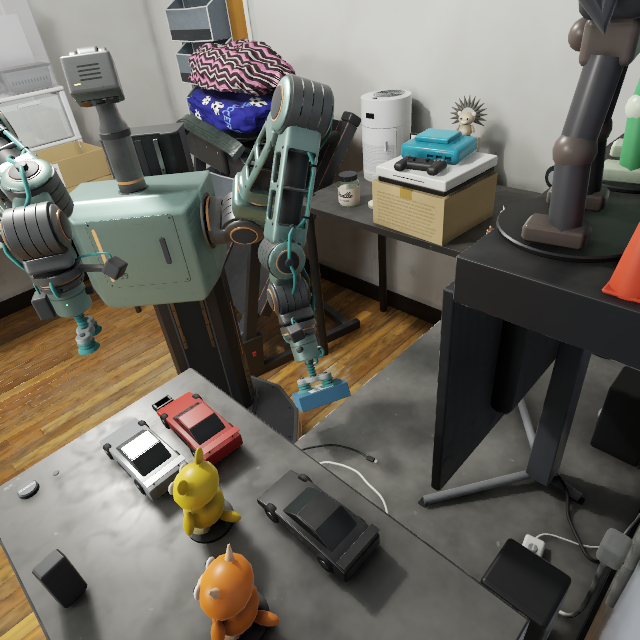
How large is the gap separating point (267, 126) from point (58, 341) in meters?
2.264

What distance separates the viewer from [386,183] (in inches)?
60.98

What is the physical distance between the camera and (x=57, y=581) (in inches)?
13.29

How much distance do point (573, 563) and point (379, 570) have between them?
1.743ft

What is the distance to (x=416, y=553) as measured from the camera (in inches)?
14.23

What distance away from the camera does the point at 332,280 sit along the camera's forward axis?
112.79 inches

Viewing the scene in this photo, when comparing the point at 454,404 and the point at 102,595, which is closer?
the point at 102,595

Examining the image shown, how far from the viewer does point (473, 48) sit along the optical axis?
66.27 inches

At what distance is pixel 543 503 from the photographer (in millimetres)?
805

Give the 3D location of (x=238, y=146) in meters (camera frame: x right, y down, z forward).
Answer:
(-0.297, -0.633, 1.754)

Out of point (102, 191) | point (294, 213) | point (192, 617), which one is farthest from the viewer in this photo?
point (102, 191)

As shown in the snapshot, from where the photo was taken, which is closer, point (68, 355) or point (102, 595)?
point (102, 595)

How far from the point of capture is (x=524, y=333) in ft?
1.796

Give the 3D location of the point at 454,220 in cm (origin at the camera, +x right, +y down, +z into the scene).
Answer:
(41.3, -30.5, 147.5)

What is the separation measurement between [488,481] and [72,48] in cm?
308.0

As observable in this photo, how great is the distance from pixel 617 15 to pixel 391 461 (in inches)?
31.35

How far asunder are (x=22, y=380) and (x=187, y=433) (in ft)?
7.794

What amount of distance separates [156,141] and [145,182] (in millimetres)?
121

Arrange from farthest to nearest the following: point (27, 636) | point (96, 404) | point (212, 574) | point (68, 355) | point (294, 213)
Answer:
point (68, 355), point (96, 404), point (27, 636), point (294, 213), point (212, 574)

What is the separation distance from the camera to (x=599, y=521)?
77.1cm

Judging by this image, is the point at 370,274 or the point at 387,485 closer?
the point at 387,485

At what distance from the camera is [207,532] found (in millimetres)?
388

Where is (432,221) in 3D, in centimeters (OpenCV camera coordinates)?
(34.3, -30.1, 146.8)
